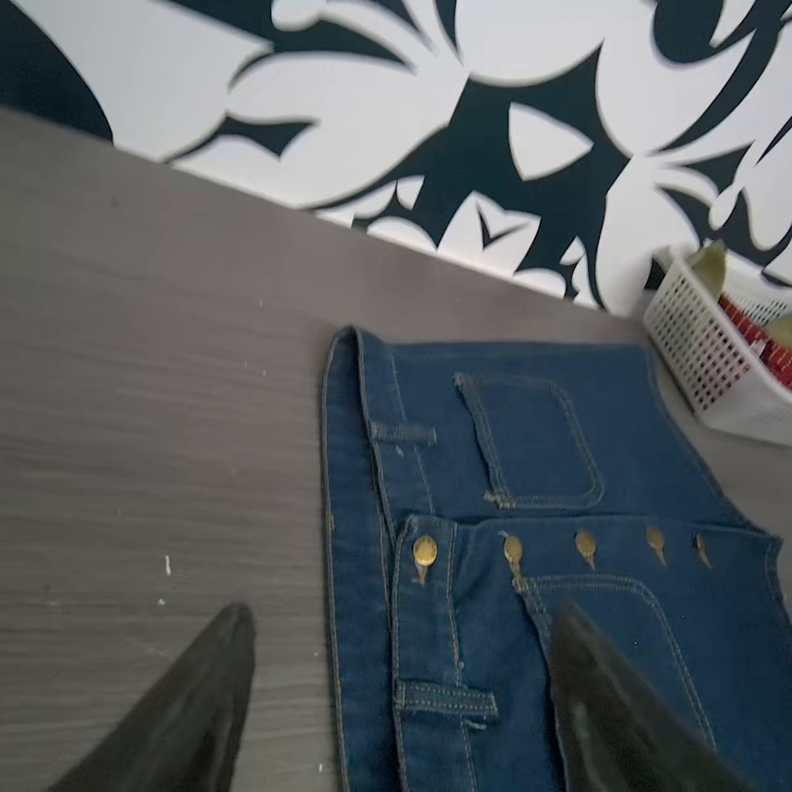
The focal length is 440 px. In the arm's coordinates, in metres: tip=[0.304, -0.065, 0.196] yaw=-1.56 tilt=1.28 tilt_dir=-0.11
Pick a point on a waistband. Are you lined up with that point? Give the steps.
Waistband: at (362, 548)
Spot straight below the gripper: (247, 763)
Error right in the image ≈ 0.050 m
Error up in the image ≈ 0.104 m
Image right, in the arm's axes = (cos(yaw), sin(yaw)) = (cos(-1.56), sin(-1.56)) = (0.011, -1.000)
Image up, in the arm's axes = (-sin(yaw), cos(yaw)) = (1.000, 0.011)
Move = error right × image right + error up × image up = 0.050 × (0.011, -1.000) + 0.104 × (1.000, 0.011) = (0.105, -0.049) m
Target = tip + move = (0.304, -0.065) + (0.105, -0.049) = (0.409, -0.114) m
Length of the move = √(0.105² + (-0.049)²) = 0.116 m
Lined up (within 0.02 m)? 0.116 ≥ 0.02, so no
